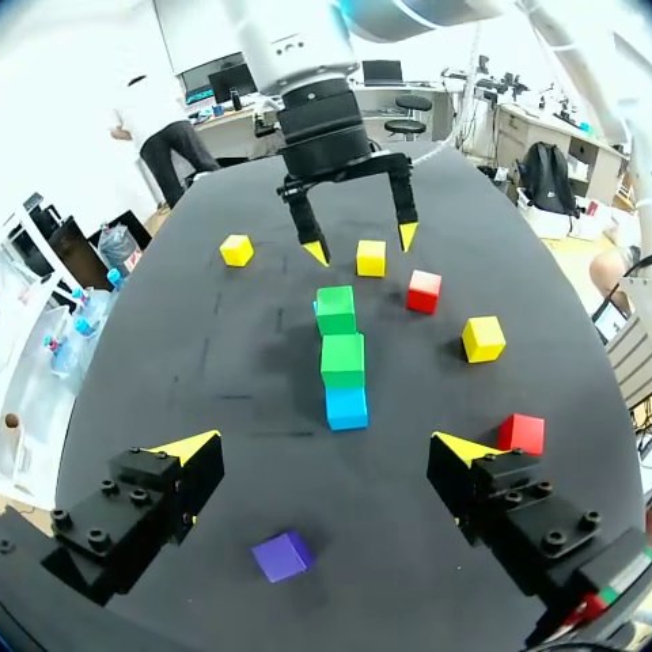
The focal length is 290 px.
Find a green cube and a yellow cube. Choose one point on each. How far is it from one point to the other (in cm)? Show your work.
Green cube: pixel (342, 360), depth ≈ 19.7 cm
Yellow cube: pixel (484, 342), depth ≈ 21.7 cm
Offset in the image plane ≈ 12.4 cm
Depth offset = 21.7 - 19.7 = 2.0 cm
Total distance = sqrt(offset in the image plane^2 + depth offset^2) = sqrt(12.4^2 + 2.0^2) = 12.6 cm
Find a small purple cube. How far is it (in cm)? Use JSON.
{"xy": [285, 557], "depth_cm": 14.6}
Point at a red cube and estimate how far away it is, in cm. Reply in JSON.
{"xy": [424, 291], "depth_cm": 26.0}
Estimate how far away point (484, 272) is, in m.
0.304
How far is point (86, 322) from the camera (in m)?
0.862
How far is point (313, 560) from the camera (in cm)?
16.1
